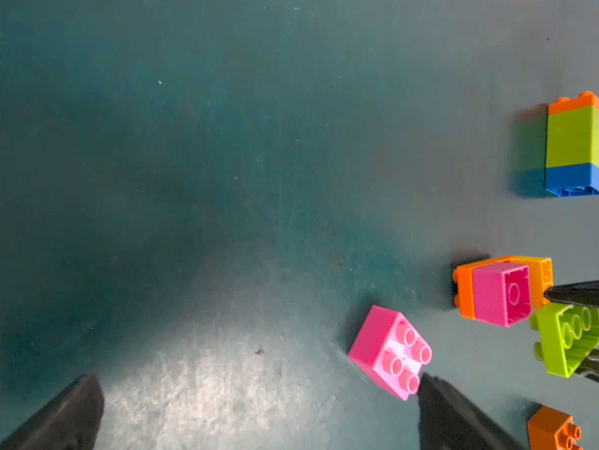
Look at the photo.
Someone told to hand over the right one of the lime-and-blue build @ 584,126 and the small magenta brick @ 389,352, as seen in this photo, gives the lime-and-blue build. Was that wrong? -> No
A helper must lay a rope straight from the camera to one object. Which requires the longest rope, the lime-and-blue build or the small magenta brick @ 389,352? -> The lime-and-blue build
From which side of the photo should a sideways-moving cover start so that the small magenta brick @ 389,352 stays visible longer than the lime-and-blue build, right or left? -> Right
If this photo were rotated 180 degrees, which would then sit nearer the bottom edge, the small magenta brick @ 389,352 or the lime-and-blue build? -> The lime-and-blue build
